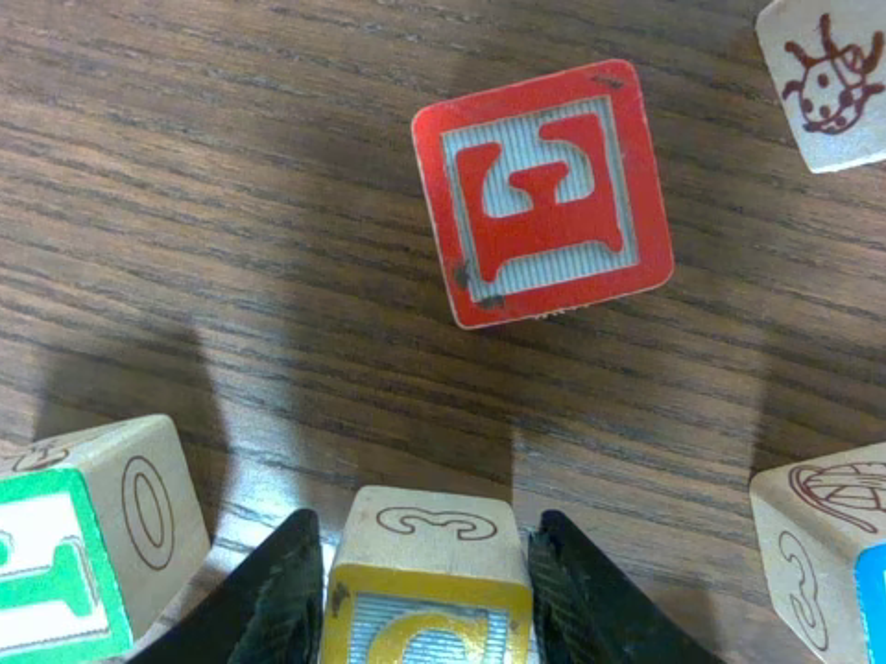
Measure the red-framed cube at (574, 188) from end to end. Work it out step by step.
True size ≈ 3.0 cm
Opposite edges: (433, 220), (656, 170)
Size in pixels = √((656 − 433)² + (220 − 170)²) = 229 px
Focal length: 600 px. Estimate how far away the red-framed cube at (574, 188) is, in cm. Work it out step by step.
Distance = focal length × true size / size in pixels = 600 × 3.0 / 229 = 7.9 cm
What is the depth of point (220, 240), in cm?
11.1
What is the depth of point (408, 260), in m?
0.11
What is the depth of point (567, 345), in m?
0.11
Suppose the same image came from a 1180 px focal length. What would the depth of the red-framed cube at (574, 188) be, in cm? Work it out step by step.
Distance = focal length × true size / size in pixels = 1180 × 3.0 / 229 = 15.5 cm
